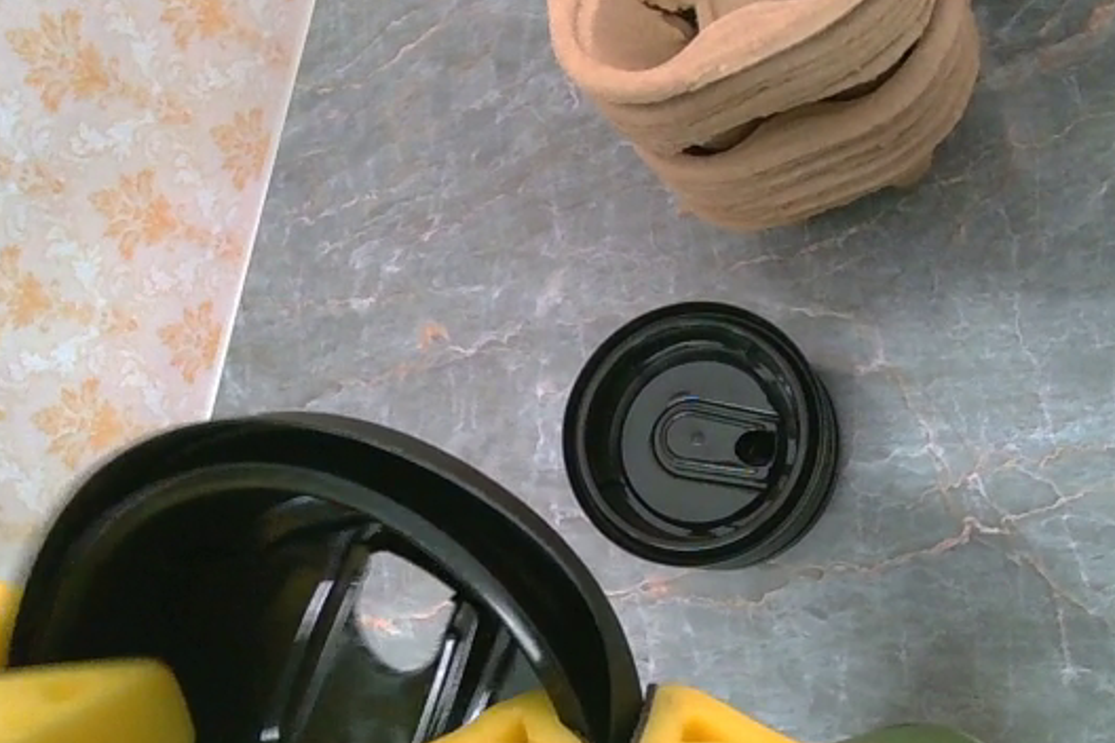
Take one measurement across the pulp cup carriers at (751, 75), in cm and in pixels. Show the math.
Physical span ≈ 11.9 cm
Opposite edges: (569, 75), (976, 75)
Apparent span = 976 - 569 = 407 px
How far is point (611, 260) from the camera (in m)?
0.372
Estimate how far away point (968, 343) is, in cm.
28.8
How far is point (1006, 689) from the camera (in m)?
0.268
